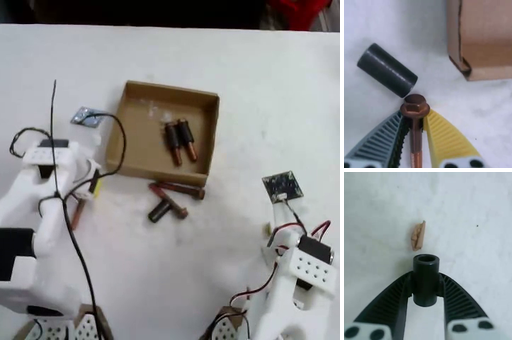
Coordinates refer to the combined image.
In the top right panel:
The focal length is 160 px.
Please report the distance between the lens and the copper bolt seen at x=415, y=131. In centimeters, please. 11.7 centimeters
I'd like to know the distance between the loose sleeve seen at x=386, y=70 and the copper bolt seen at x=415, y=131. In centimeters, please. 5.0 centimeters
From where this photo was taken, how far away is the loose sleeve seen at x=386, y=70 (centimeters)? 10.0 centimeters
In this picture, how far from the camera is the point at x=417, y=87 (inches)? 4.8 inches
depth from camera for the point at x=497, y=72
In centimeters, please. 7.5 centimeters
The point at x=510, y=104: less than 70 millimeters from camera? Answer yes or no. no
